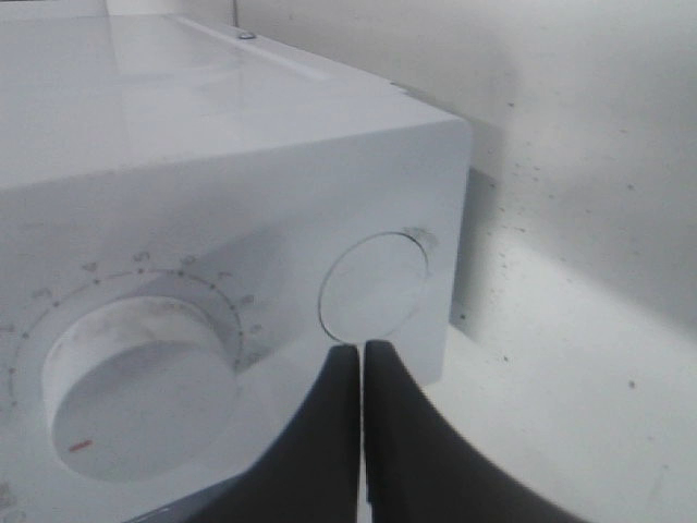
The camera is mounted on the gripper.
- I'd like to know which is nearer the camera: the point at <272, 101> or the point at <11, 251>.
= point at <11, 251>
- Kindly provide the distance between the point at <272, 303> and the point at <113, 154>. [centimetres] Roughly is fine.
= 5
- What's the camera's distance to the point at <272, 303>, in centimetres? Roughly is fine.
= 13
